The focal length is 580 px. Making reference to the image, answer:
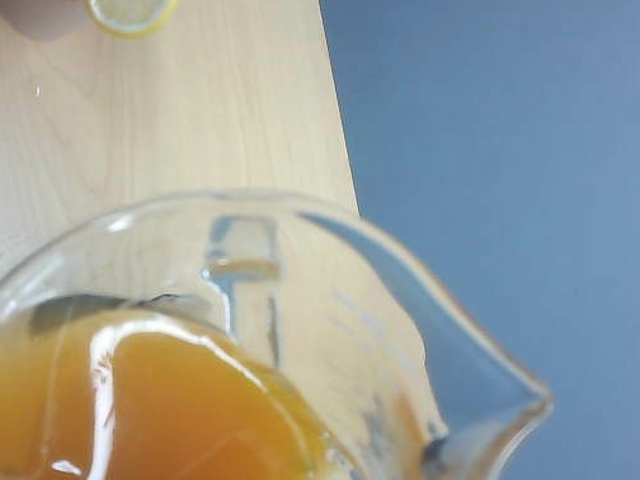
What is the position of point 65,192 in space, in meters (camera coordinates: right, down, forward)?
(-0.159, -0.030, 0.356)

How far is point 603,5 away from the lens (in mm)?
574

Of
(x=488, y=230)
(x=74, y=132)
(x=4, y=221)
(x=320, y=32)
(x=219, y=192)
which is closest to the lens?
(x=4, y=221)

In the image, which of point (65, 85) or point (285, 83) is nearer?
point (65, 85)

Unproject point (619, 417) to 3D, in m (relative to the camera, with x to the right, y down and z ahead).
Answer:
(0.274, 0.162, 0.548)

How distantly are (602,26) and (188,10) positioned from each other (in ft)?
1.32

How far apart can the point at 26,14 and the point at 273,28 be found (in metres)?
0.33

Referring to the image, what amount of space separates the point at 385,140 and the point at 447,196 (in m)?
0.10

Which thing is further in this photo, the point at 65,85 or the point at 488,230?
the point at 488,230

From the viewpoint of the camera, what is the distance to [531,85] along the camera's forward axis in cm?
60.4

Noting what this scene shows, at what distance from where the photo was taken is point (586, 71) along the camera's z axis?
0.58 metres

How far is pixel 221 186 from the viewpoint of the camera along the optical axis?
48.7 centimetres

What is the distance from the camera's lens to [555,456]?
57.5 cm

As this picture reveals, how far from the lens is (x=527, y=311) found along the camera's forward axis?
594 mm

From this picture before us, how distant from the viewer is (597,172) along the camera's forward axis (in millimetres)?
567

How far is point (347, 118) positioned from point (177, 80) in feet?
0.96

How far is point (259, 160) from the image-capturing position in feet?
1.79

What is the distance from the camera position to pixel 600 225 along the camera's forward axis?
1.850ft

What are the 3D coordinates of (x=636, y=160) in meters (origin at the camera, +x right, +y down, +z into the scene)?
(0.298, -0.075, 0.552)

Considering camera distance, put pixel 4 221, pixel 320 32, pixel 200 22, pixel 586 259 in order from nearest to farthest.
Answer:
pixel 4 221
pixel 200 22
pixel 586 259
pixel 320 32

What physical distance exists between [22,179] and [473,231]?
0.45 m

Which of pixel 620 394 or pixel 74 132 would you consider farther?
pixel 620 394

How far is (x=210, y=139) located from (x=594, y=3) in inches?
16.07
